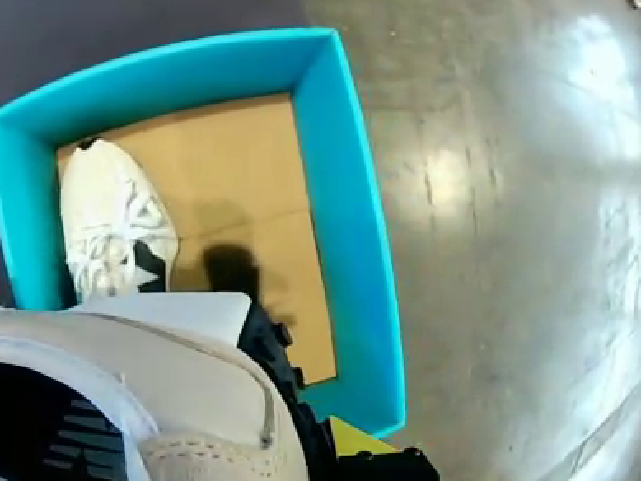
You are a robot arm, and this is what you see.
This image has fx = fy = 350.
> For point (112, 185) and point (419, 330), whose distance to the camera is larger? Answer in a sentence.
Ranking point (112, 185) and point (419, 330) by depth, the farther comes out as point (419, 330).
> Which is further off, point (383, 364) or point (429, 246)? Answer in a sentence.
Of point (383, 364) and point (429, 246), the more remote from the camera is point (429, 246).
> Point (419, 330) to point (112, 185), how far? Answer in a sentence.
The vector from point (419, 330) to point (112, 185) has a length of 1.36m.
